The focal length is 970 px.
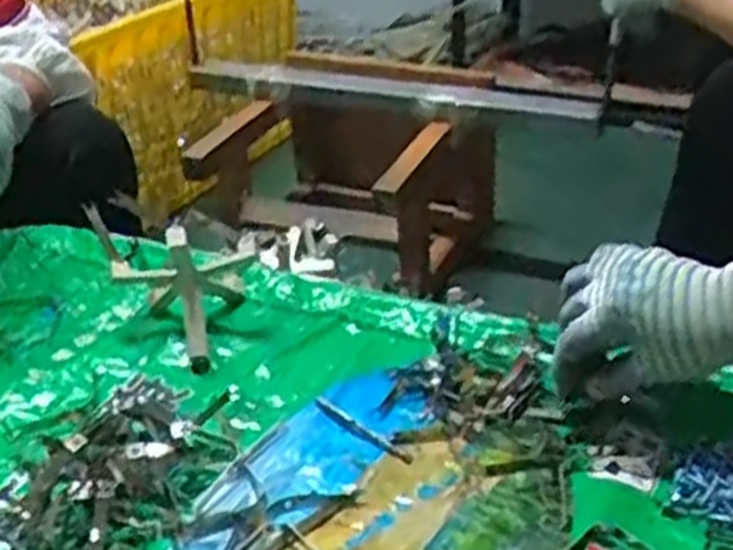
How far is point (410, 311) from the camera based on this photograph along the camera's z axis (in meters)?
0.730

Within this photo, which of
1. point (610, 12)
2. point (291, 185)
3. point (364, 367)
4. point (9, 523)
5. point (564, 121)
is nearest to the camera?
point (9, 523)

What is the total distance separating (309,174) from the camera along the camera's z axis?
189.1cm

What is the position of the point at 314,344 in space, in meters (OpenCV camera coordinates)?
(-0.039, 0.052, 0.725)

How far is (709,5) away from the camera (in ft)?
4.538

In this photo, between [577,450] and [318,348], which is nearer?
[577,450]

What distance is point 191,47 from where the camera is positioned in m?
1.714

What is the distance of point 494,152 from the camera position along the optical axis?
1755 mm

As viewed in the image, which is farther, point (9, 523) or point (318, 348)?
point (318, 348)

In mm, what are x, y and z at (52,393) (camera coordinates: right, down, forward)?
(-218, 82, 673)

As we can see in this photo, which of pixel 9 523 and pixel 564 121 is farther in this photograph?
pixel 564 121

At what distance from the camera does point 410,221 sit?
1407mm

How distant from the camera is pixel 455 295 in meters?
1.159

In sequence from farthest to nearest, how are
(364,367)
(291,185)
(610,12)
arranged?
(291,185) > (610,12) > (364,367)

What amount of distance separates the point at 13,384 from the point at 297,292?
0.224 m

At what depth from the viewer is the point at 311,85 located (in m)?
1.667

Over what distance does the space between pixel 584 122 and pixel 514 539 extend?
110.6 cm

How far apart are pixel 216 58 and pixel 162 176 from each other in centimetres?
25.0

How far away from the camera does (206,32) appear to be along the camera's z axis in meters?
1.730

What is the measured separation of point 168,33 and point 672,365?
1286 millimetres

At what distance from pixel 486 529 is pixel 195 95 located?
1374mm

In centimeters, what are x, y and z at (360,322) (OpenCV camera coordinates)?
(-0.5, 3.7, 74.0)

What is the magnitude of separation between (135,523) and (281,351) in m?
0.198
